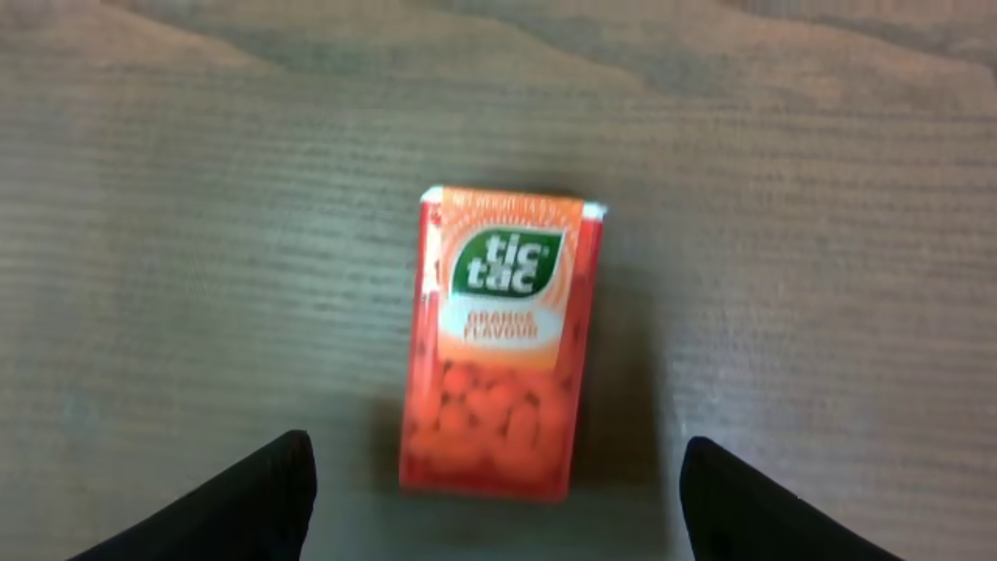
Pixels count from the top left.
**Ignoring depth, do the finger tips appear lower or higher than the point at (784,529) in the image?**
higher

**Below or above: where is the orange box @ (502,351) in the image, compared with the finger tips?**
above

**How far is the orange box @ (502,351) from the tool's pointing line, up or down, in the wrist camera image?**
0.6in up

